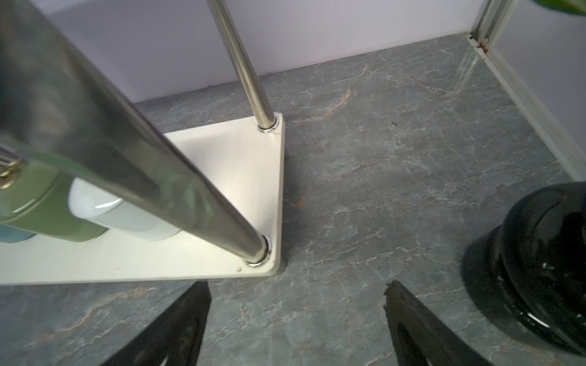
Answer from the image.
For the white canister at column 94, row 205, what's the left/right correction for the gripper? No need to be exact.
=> Should be 16 cm to the left.
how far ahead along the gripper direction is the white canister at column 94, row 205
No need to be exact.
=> Around 8 cm to go.
